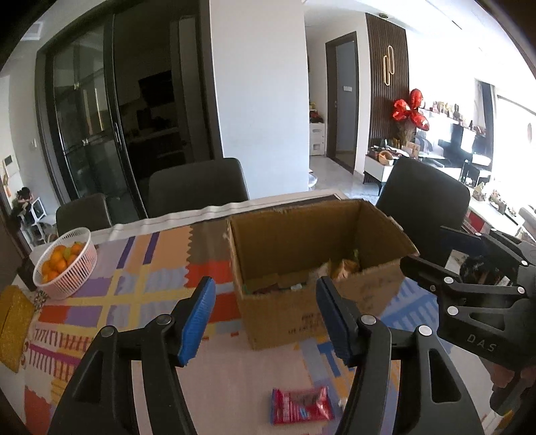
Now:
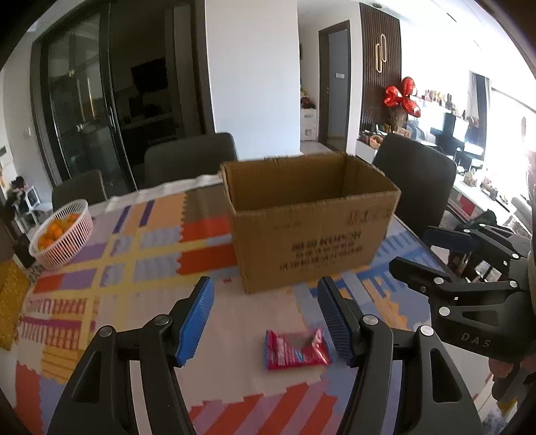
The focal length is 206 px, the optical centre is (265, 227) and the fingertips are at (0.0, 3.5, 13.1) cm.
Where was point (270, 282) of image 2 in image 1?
[278, 341]
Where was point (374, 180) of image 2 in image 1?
[390, 234]
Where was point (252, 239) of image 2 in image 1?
[260, 316]
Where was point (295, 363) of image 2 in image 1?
[299, 419]
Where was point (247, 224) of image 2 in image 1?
[254, 304]
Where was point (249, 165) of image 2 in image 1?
[257, 218]
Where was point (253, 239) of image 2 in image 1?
[261, 316]
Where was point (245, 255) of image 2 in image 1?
[253, 327]
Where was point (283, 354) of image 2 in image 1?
[288, 411]
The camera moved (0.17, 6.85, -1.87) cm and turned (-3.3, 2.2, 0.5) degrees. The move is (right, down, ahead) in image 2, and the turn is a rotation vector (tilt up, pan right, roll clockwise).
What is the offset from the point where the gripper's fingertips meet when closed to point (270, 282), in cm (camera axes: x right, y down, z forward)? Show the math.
In image 1: (278, 341)
Lens distortion: too large to triangulate
Depth ≈ 28.9 cm
Right of the camera ≈ 0.8 cm
Down from the camera ≈ 7.9 cm
Offset = (right, down, depth) - fingertips = (0.8, 7.9, 28.9) - (0.0, 3.5, 13.1) = (0.8, 4.4, 15.8) cm
Would the fingertips close on that exact spot? no
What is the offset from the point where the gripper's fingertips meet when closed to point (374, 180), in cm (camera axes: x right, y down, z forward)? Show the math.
In image 1: (390, 234)
Lens distortion: too large to triangulate
Depth ≈ 29.3 cm
Right of the camera ≈ 17.5 cm
Down from the camera ≈ -7.6 cm
Offset = (right, down, depth) - fingertips = (17.5, -7.6, 29.3) - (0.0, 3.5, 13.1) = (17.5, -11.1, 16.2) cm
Would the fingertips close on that exact spot? no
